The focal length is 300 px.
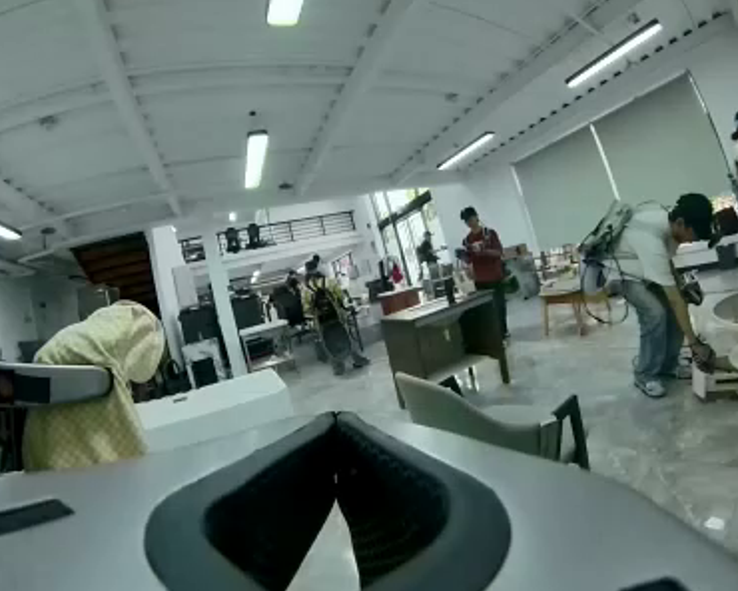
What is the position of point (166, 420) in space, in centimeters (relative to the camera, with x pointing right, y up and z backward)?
(-111.7, -72.3, -142.6)

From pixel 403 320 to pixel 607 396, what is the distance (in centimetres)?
138.7

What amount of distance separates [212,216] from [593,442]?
4.796 meters

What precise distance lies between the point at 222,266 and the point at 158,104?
2.536 m

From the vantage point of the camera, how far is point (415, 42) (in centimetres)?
207.0

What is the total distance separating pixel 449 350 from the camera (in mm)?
2425

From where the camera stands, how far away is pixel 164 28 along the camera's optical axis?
1225 mm

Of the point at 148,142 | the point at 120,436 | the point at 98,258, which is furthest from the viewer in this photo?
the point at 98,258

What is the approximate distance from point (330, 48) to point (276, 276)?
3.328 metres

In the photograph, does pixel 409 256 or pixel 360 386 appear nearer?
pixel 360 386

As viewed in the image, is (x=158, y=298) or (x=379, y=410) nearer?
(x=379, y=410)

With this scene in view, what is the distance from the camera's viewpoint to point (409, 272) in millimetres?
4686

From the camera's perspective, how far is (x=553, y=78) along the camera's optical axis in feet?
9.607

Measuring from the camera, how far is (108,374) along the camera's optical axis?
190 mm

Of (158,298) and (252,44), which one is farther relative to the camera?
(158,298)

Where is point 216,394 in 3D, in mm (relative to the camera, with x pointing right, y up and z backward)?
(-985, -663, -1792)

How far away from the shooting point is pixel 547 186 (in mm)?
4420

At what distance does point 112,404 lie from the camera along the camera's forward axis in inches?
7.53

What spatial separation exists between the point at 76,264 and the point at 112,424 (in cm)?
592.7

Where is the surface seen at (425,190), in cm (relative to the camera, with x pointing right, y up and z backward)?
(93.2, 167.1, -464.8)

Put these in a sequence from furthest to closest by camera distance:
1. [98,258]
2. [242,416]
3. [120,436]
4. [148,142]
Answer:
[98,258]
[148,142]
[242,416]
[120,436]

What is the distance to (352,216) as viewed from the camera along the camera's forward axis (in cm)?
465.5

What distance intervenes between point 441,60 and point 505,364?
2.777 meters
